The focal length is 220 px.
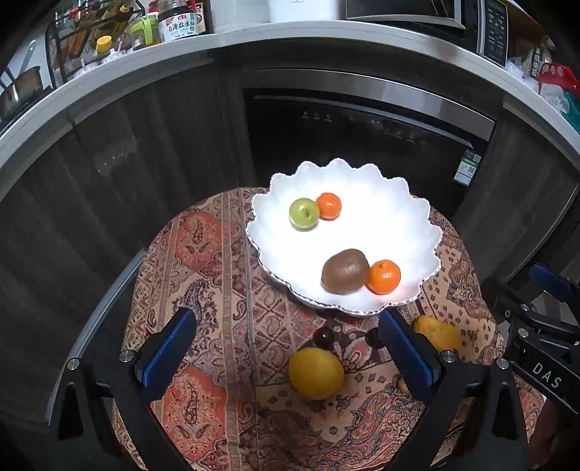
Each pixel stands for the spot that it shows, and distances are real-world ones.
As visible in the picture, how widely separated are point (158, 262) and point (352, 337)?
1.097 feet

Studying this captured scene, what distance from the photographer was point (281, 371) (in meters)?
0.240

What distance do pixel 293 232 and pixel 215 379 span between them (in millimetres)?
249

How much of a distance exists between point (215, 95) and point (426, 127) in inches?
19.83

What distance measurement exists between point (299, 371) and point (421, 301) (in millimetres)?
207

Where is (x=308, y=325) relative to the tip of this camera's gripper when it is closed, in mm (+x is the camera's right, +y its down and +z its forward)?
(28, 69, 147)

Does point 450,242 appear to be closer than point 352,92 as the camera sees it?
Yes

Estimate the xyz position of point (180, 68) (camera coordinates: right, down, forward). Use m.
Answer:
(-0.228, -0.379, 0.320)

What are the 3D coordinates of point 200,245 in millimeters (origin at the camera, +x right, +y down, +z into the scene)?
(-150, -1, 368)

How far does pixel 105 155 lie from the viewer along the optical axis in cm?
27.3

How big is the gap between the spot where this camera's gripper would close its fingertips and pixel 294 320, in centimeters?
16.4

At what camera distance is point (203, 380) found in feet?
0.754

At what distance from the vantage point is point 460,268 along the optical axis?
30.4 cm

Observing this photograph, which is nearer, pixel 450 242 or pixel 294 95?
pixel 450 242

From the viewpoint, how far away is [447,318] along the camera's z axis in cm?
25.7

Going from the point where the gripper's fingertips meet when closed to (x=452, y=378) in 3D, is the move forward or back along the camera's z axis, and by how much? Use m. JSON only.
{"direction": "back", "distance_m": 0.080}

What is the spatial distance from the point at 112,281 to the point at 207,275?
264 mm

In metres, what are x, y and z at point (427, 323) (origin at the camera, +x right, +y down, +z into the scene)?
(0.181, 0.100, 0.234)

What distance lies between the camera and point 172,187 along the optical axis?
461mm

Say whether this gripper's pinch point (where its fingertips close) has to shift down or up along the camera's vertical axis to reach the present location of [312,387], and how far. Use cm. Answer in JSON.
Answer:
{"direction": "down", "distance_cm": 10.7}

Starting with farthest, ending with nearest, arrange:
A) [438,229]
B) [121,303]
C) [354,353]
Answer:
[121,303] → [438,229] → [354,353]

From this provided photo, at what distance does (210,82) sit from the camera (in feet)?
1.361

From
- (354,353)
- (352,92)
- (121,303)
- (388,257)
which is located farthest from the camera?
(121,303)

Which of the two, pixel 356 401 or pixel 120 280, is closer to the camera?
pixel 356 401

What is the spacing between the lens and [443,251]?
0.330m

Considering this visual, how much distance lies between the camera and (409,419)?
18.0 centimetres

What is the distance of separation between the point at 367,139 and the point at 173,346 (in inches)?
20.29
